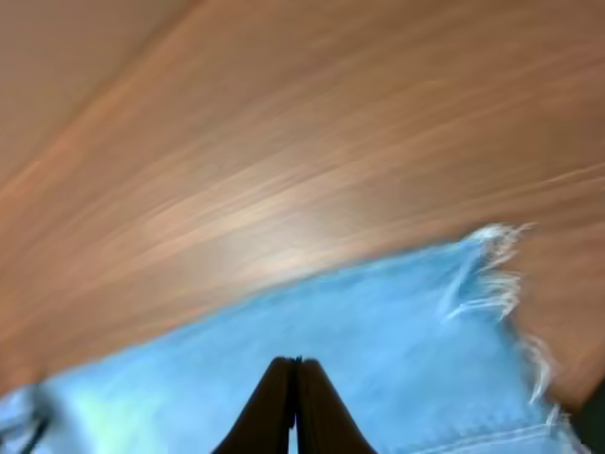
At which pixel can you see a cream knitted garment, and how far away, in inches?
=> I can't find the cream knitted garment in this picture.
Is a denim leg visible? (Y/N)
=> Y
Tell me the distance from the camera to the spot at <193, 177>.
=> Maybe 12.5 in.
